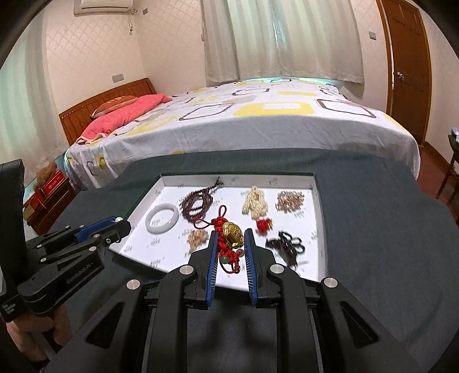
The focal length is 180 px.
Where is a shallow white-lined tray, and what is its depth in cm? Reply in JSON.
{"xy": [165, 251], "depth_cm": 25.1}
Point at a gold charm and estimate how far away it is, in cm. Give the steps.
Pixel: (233, 235)
Edges: (227, 221), (238, 248)
Size in pixels = √((238 - 227)² + (248 - 221)²) = 29 px
Real size ≈ 2.1 cm
Distance = focal length × real size / size in pixels = 180 × 2.1 / 29 = 13.0 cm
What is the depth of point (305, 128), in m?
0.43
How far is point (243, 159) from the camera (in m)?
0.45
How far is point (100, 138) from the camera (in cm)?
91.4
